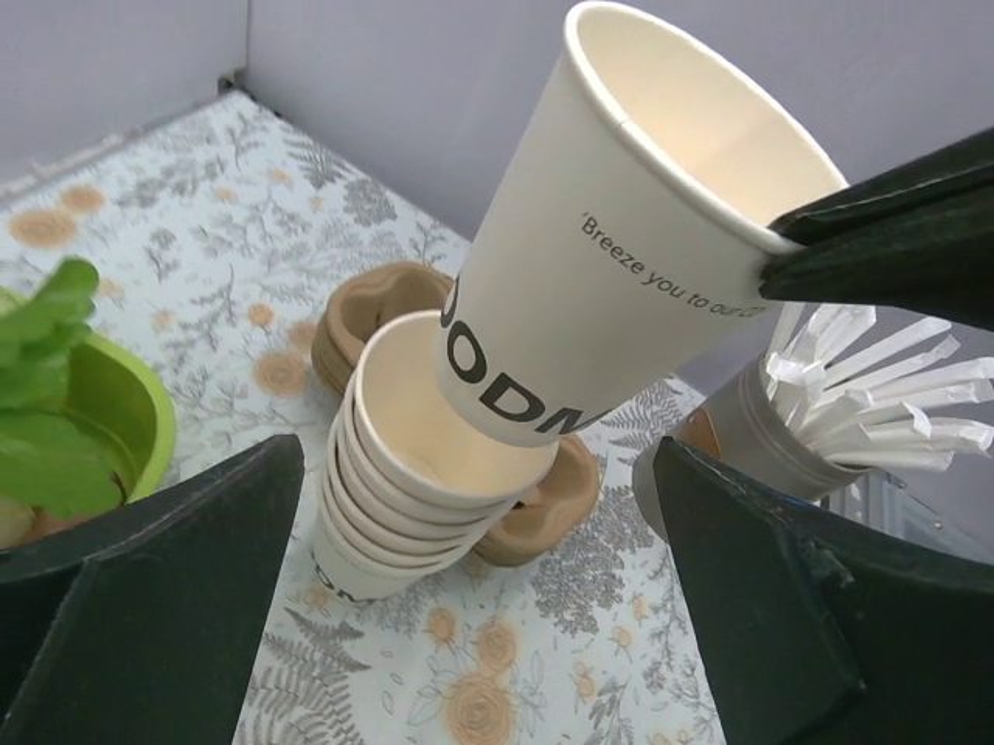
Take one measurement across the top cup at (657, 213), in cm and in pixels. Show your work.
Actual span ≈ 11.3 cm
Edge pixels: (565, 432), (723, 59)
Span in pixels = √((723 - 565)² + (432 - 59)²) = 405 px
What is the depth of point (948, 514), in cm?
65.0
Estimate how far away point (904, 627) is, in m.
0.062
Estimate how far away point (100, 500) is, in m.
0.257
